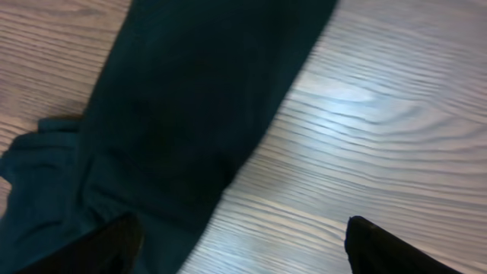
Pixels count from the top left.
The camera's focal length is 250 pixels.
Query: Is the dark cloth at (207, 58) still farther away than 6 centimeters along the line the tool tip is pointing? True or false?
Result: True
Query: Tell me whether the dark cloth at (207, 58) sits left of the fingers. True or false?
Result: True
